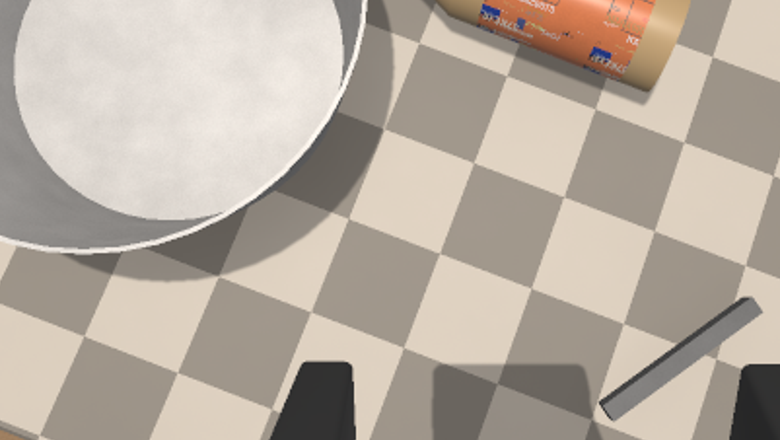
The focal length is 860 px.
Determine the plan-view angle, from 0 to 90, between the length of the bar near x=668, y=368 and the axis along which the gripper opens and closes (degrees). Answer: 35°
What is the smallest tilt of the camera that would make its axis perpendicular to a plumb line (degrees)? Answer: 84°
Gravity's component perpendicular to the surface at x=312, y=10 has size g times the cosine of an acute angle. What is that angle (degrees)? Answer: 0°
